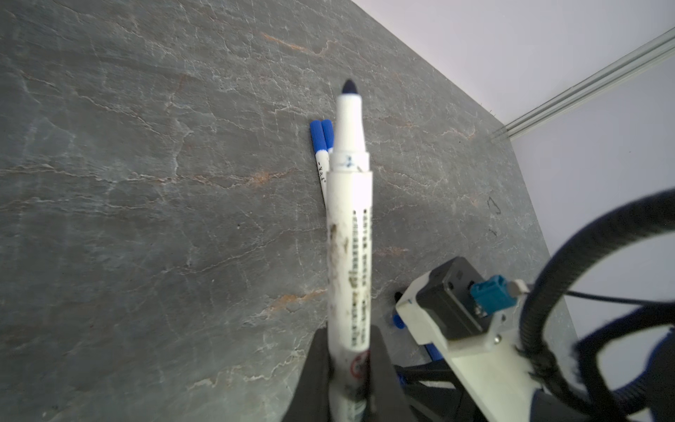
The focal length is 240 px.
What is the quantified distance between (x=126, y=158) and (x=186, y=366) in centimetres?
13.2

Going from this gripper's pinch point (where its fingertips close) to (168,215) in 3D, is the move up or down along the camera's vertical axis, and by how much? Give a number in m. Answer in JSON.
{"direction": "up", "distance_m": 0.046}

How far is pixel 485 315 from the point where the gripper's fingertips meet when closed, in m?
0.091

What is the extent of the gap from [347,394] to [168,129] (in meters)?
0.203

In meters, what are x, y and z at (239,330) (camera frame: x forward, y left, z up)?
(0.164, 0.071, -0.080)

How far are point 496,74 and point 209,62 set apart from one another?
630 millimetres

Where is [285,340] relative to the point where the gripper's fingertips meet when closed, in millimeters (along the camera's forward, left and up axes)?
(85, 42, -42)

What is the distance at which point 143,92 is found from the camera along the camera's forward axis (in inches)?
7.01

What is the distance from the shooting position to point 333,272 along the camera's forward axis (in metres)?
0.065

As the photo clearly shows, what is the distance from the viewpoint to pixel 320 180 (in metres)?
0.245

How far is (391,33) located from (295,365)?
1.709ft

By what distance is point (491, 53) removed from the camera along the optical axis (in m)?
0.523

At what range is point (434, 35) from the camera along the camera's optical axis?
0.474 meters

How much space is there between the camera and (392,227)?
11.21 inches

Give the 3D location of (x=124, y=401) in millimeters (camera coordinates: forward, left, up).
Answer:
(125, 115, -96)

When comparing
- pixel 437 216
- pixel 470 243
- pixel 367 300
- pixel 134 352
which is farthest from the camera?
pixel 470 243

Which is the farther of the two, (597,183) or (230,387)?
(597,183)

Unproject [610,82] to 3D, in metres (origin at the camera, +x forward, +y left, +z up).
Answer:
(0.575, -0.651, 0.284)

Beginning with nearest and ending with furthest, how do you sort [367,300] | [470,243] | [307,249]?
[367,300]
[307,249]
[470,243]

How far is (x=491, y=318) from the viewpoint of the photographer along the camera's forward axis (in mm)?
134

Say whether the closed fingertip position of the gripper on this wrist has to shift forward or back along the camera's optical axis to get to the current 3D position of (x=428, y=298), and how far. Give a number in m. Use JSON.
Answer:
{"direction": "forward", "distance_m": 0.039}

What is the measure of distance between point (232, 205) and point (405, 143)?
26.6cm

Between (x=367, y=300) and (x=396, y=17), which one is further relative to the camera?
(x=396, y=17)

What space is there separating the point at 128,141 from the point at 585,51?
856 mm

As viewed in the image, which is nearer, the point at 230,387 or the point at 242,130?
the point at 230,387

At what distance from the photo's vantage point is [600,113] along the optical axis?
0.579 meters

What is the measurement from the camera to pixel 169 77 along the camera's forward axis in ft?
0.632
